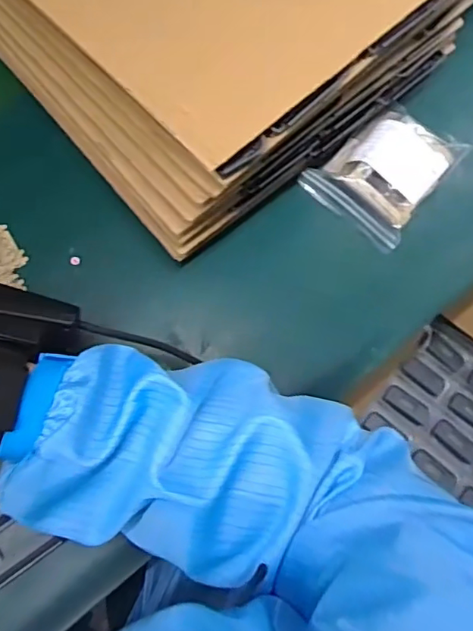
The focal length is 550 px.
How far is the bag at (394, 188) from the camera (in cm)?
43.7
